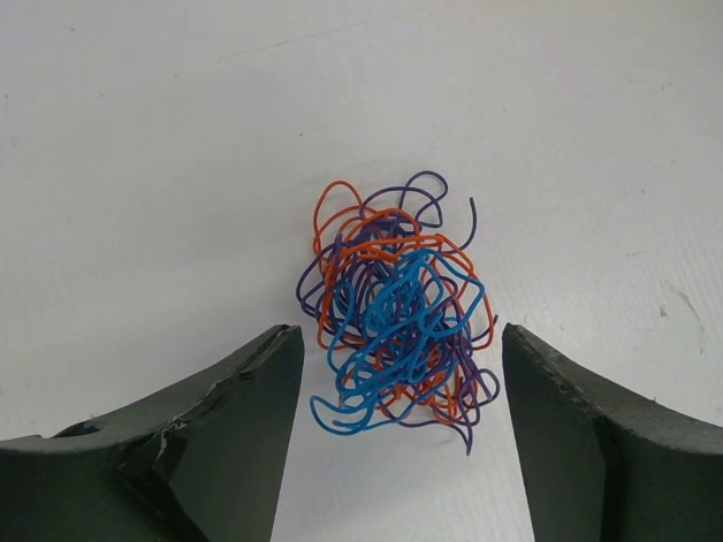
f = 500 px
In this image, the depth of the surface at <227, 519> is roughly nine centimetres.
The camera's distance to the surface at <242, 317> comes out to twenty-seven centimetres.
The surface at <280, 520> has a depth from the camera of twenty-six centimetres.
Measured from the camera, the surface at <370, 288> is twenty-four centimetres away.
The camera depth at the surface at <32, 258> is twenty-eight centimetres.
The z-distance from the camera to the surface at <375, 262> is twenty-four centimetres.
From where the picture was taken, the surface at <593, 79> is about twenty-nine centimetres away.
